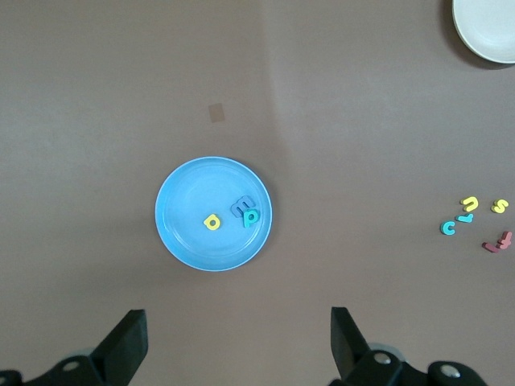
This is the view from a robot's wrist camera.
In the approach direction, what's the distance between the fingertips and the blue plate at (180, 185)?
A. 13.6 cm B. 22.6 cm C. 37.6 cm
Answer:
C
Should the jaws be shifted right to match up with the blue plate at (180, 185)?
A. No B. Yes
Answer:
A
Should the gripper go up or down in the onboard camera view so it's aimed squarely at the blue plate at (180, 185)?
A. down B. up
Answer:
B
